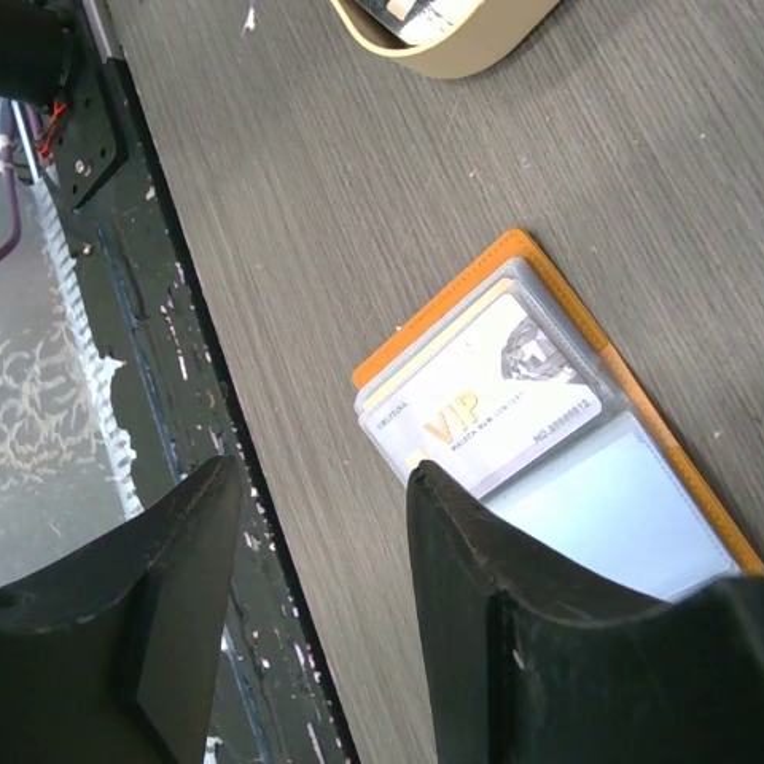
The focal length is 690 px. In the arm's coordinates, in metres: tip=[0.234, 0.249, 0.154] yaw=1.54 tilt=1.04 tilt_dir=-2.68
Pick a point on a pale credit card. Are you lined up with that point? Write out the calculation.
Pale credit card: at (478, 413)
Where the gripper would land, going straight down: (547, 436)
Error right in the image ≈ -0.026 m
Error up in the image ≈ 0.008 m
Image right, in the arm's axes = (cos(yaw), sin(yaw)) = (cos(1.54), sin(1.54)) = (0.031, 1.000)
Image up, in the arm's axes = (-sin(yaw), cos(yaw)) = (-1.000, 0.031)
Move = error right · image right + error up · image up = -0.026 · (0.031, 1.000) + 0.008 · (-1.000, 0.031) = (-0.009, -0.026) m
New position = tip + move = (0.234, 0.249) + (-0.009, -0.026) = (0.225, 0.223) m
Distance to move = √((-0.009)² + (-0.026)²) = 0.028 m
Lined up (within 0.02 m)? 0.028 ≥ 0.02, so no
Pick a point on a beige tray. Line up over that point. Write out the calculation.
Beige tray: at (478, 51)
Where the gripper would land, going straight down: (547, 436)
Error right in the image ≈ -0.022 m
Error up in the image ≈ 0.142 m
Image right, in the arm's axes = (cos(yaw), sin(yaw)) = (cos(1.54), sin(1.54)) = (0.031, 1.000)
Image up, in the arm's axes = (-sin(yaw), cos(yaw)) = (-1.000, 0.031)
Move = error right · image right + error up · image up = -0.022 · (0.031, 1.000) + 0.142 · (-1.000, 0.031) = (-0.143, -0.018) m
New position = tip + move = (0.234, 0.249) + (-0.143, -0.018) = (0.091, 0.231) m
Distance to move = √((-0.143)² + (-0.018)²) = 0.144 m
Lined up to begin with (within 0.02 m)? 0.144 ≥ 0.02, so no
